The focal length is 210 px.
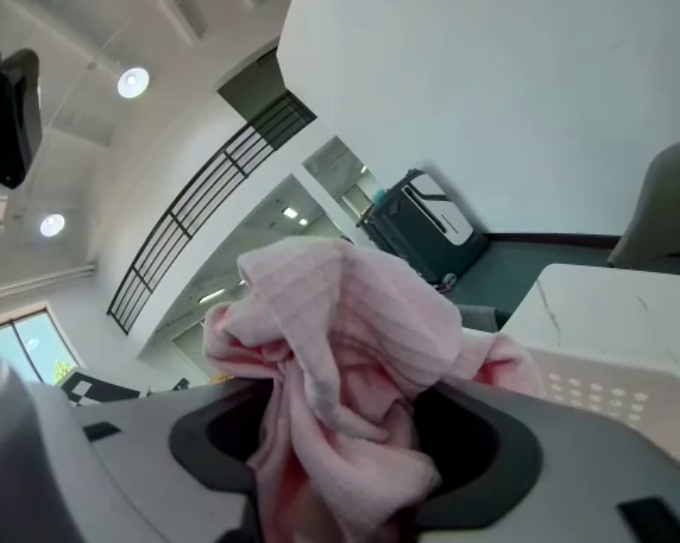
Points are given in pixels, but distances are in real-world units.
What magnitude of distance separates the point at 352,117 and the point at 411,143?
95.0cm

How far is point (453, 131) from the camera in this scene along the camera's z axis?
1.29m

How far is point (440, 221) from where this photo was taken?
1.78 metres

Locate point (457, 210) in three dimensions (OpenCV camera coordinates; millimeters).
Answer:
(1125, -594, 1815)

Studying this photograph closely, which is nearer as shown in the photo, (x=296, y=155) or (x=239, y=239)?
(x=296, y=155)

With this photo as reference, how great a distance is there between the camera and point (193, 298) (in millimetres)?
4568

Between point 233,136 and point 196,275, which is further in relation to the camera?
point 196,275

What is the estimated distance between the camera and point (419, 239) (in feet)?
6.01

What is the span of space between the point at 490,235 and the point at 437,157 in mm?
950

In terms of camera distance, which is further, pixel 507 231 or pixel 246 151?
pixel 246 151

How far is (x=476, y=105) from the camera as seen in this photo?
949mm

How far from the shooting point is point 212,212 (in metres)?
3.39

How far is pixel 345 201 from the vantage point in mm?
8502

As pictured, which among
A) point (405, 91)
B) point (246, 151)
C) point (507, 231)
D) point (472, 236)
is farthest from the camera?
point (246, 151)

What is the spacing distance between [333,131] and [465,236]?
104.92 inches

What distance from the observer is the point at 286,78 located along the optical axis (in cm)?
259.7

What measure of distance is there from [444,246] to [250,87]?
4475mm

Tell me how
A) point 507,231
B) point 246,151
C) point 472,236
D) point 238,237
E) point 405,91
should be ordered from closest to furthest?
1. point 405,91
2. point 507,231
3. point 472,236
4. point 246,151
5. point 238,237

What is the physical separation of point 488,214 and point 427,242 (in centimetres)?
63.7

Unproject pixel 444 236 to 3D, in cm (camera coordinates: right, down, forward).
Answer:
(96.7, -32.4, 180.4)

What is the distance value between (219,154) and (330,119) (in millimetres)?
2105

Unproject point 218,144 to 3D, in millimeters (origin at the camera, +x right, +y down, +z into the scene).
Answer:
(-2252, -2317, 3245)

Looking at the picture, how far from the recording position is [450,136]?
1346mm
